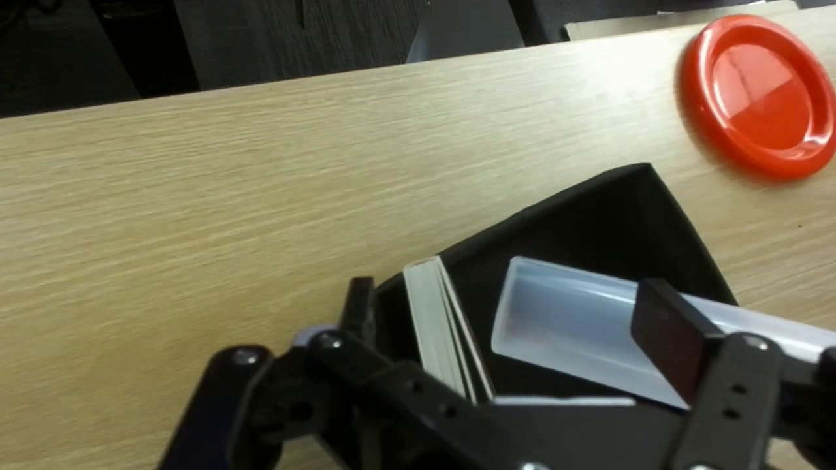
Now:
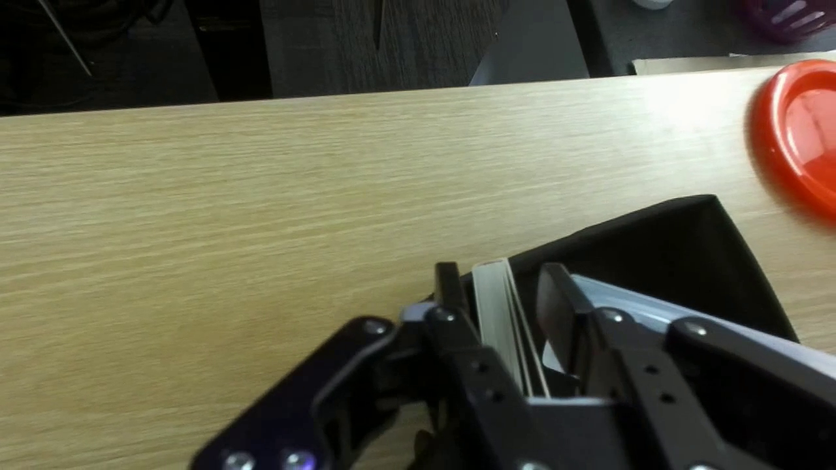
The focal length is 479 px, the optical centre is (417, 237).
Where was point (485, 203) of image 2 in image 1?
[423, 188]
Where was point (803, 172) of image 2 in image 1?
[731, 128]
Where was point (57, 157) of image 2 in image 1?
out of view
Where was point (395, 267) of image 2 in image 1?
[334, 265]
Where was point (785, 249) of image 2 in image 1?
[720, 206]
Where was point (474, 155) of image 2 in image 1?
[408, 138]
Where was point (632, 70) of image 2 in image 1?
[565, 35]
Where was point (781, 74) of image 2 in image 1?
[706, 31]
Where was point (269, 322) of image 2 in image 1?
[201, 339]
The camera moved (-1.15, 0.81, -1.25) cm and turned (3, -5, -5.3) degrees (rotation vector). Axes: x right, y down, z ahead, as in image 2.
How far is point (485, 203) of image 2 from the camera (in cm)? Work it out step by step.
Match in image 1: (423, 188)
Lens distortion: small
With the camera's turn undone = (423, 188) rotated by (-3, 5, 5.3) degrees = (468, 216)
Parallax in x = 468 − 485 = -17 px
Pixels from centre = 468 − 417 = 51 px
Depth = (focal length × move right − pixels from centre × move ahead) ÷ parallax = (479 × (-1.15) − 51 × (-1.25)) ÷ (-17) = (-550.85 − (-63.75)) ÷ (-17) = -487.1 ÷ (-17) = 28.7 cm
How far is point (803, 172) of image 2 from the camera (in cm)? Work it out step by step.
Match in image 1: (731, 128)
Lens distortion: small
With the camera's turn undone = (731, 128) rotated by (-3, 5, 5.3) degrees = (799, 181)
Parallax in y = 181 − 172 = 9 px, too small to triangulate
Depth by eye ≈ 33.5 cm
